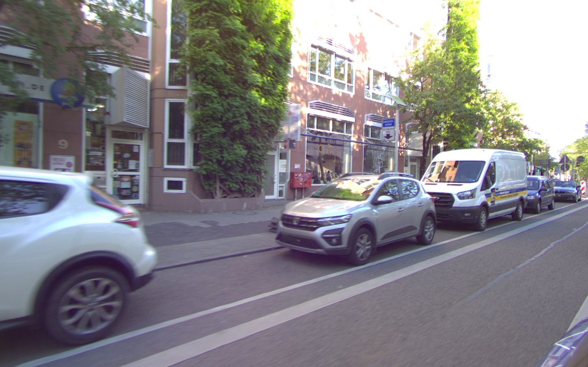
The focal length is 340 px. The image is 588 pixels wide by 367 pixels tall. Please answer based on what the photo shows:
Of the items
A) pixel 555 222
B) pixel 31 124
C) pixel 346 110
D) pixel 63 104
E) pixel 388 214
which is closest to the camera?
pixel 388 214

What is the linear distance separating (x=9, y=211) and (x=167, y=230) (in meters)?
5.11

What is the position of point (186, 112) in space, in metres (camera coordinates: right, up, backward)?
(-3.63, 2.32, -11.42)

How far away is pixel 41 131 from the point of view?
10043 mm

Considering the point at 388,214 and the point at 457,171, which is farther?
the point at 457,171

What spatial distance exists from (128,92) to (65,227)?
338 inches

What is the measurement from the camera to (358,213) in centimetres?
580

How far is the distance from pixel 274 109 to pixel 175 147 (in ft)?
14.1

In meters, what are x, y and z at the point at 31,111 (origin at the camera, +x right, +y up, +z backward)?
(-7.72, 2.03, -9.93)

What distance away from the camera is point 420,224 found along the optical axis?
7337mm

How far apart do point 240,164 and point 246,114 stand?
1784 millimetres

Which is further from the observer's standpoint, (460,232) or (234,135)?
(234,135)

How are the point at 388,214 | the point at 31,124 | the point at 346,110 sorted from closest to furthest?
the point at 388,214 < the point at 31,124 < the point at 346,110

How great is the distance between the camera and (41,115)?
10041 mm

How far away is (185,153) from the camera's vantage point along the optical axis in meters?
11.6

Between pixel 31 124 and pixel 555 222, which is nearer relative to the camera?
pixel 31 124

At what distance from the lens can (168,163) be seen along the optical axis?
38.5 feet

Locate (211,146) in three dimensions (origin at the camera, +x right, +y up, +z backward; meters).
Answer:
(-2.88, 1.25, -11.89)

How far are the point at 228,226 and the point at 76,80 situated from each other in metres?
5.23

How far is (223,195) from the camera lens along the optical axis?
40.8 feet

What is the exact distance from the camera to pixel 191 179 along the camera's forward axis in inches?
463

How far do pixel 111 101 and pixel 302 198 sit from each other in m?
7.95

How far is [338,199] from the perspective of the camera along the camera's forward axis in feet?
20.4
